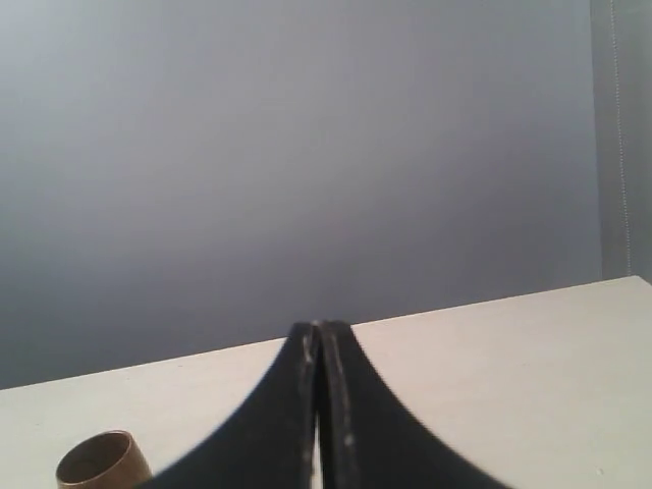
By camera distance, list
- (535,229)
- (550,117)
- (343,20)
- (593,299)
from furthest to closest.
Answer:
(535,229)
(550,117)
(343,20)
(593,299)

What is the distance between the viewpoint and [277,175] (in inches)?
35.35

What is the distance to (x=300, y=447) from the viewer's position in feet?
0.22

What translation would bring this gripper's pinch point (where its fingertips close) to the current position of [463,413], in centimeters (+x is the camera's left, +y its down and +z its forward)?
(-14.1, 16.0, 39.2)

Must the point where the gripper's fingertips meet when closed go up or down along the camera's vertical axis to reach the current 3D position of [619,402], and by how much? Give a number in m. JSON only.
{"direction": "down", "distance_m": 0.138}

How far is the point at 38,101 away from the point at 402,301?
73.8cm

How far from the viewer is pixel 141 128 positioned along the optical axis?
2.854 feet

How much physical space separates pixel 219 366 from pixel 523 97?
0.67m

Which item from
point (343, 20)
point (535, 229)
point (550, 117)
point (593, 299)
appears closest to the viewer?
point (593, 299)

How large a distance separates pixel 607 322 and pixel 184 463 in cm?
65.5

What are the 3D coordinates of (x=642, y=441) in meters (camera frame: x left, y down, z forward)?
(-0.271, 0.186, 0.431)

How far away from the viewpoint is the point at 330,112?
0.87 m

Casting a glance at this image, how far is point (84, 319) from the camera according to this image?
975 millimetres

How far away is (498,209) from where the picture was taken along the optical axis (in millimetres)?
929

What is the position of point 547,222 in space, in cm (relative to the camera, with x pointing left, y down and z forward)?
(-41.5, -0.2, 94.0)

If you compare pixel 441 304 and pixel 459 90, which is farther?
pixel 441 304

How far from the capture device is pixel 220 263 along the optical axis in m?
0.94

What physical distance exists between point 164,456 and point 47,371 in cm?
59.8

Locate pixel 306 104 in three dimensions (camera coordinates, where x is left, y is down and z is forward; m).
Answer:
(0.032, -0.205, 0.863)

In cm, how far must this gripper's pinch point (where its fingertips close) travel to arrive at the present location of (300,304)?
85.9

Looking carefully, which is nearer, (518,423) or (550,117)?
(518,423)

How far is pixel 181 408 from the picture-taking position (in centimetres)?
62.9

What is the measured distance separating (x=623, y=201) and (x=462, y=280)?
0.32 metres

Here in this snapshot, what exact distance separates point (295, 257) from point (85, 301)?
41.1 centimetres

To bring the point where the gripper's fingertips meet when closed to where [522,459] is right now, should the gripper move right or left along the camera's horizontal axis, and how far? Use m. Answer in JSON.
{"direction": "right", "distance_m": 0.172}

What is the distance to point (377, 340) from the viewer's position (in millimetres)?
677

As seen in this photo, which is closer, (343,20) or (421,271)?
(343,20)
